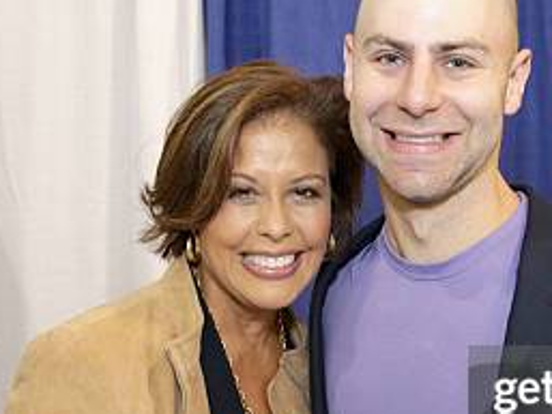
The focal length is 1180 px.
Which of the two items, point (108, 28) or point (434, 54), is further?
point (108, 28)

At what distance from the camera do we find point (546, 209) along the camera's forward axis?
1.65 metres

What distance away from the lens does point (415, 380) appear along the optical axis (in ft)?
5.29

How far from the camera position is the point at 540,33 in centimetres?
276

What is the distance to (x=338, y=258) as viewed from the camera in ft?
6.12

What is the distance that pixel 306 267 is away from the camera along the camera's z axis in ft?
5.87

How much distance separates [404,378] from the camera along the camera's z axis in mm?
1623

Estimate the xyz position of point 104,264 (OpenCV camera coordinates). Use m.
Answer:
(-0.41, 0.14, 2.85)

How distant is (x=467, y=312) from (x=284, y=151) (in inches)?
14.4

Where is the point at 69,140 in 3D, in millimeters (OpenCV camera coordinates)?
(-485, -156, 2832)

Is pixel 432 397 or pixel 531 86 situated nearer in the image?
pixel 432 397

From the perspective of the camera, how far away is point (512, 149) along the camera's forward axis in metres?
2.77

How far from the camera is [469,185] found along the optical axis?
1639 millimetres

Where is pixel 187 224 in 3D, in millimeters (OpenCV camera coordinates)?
(-130, 26, 1762)

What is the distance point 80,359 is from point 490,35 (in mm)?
714

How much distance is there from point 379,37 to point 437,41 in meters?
0.08

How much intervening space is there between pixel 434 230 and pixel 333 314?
0.24 meters

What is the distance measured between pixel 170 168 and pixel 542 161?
1278 millimetres

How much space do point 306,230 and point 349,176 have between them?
0.19 meters

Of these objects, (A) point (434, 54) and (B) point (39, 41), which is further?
(B) point (39, 41)

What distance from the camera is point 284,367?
6.05 ft
